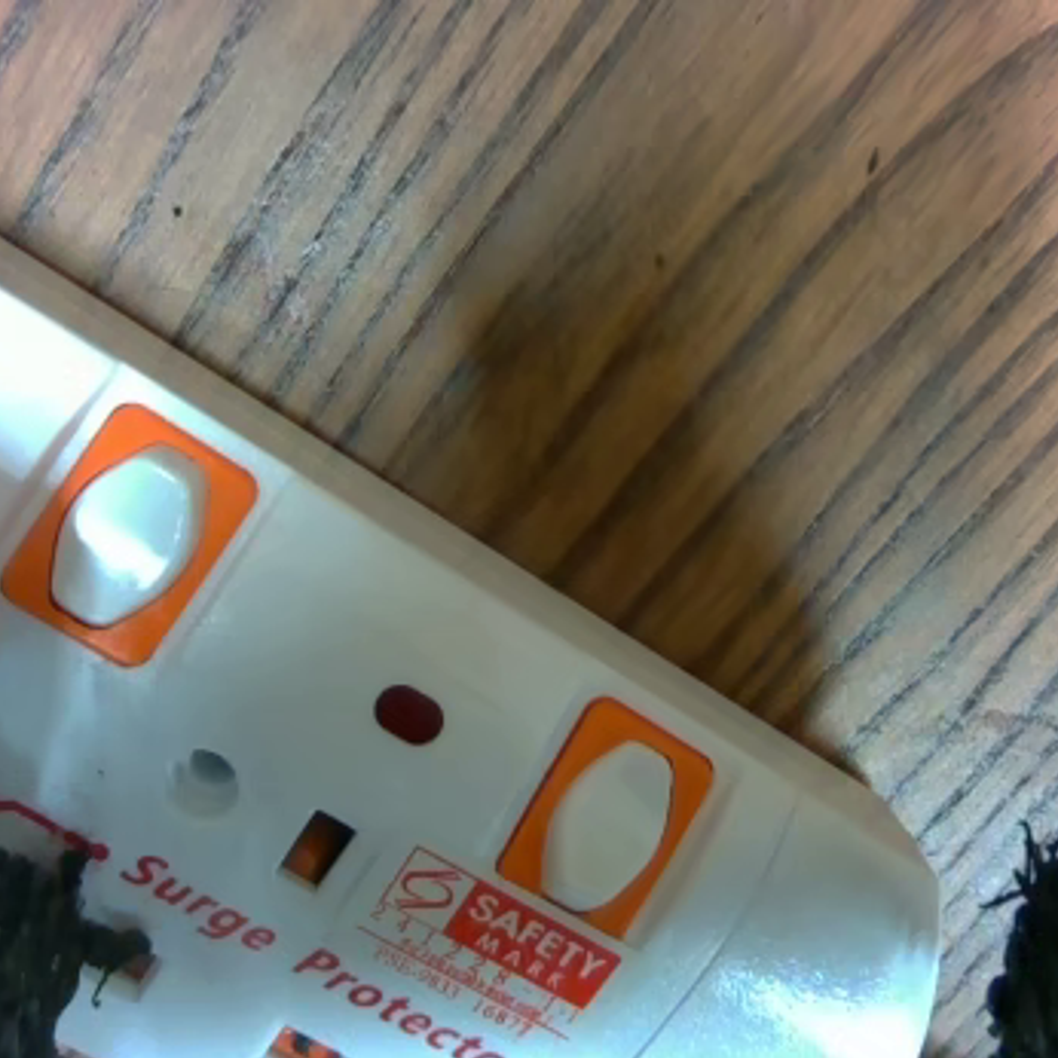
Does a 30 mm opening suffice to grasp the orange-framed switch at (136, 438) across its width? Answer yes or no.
yes
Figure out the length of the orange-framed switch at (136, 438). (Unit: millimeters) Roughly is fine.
around 22 mm
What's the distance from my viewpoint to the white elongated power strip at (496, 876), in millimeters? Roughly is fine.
around 101 mm
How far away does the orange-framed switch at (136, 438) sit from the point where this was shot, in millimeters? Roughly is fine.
around 95 mm
